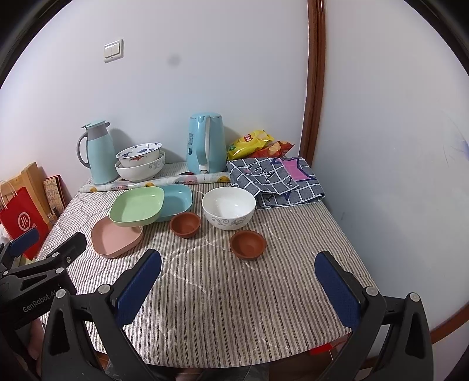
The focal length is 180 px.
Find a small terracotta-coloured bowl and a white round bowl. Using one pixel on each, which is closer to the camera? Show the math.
Small terracotta-coloured bowl: at (248, 245), depth ≈ 37.5 cm
White round bowl: at (147, 154), depth ≈ 52.6 cm
Compare the depths: 37.5 < 52.6
Closer: small terracotta-coloured bowl
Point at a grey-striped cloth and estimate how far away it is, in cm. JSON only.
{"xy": [214, 308], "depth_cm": 26.6}
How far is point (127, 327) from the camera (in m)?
0.21
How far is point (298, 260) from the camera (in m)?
0.35
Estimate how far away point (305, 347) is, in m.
0.20
